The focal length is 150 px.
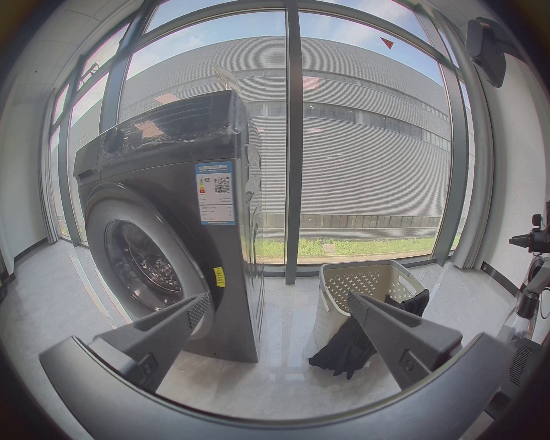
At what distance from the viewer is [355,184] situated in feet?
2.483

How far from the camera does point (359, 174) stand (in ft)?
2.419

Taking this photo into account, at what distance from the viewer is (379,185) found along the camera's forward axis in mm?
761

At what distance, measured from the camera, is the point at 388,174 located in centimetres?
78.9

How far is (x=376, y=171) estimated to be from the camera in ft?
2.478
